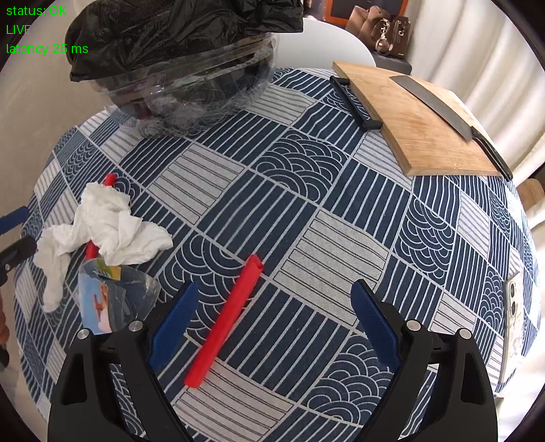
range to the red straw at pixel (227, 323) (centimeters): 13.2
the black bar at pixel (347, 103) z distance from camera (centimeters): 23.0
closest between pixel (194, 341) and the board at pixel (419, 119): pixel (194, 341)
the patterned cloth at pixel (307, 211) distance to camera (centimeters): 17.4
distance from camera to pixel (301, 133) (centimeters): 21.0
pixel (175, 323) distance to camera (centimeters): 8.1
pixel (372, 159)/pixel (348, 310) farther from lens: pixel (372, 159)
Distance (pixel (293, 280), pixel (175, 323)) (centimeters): 9.3
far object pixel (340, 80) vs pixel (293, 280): pixel (340, 80)
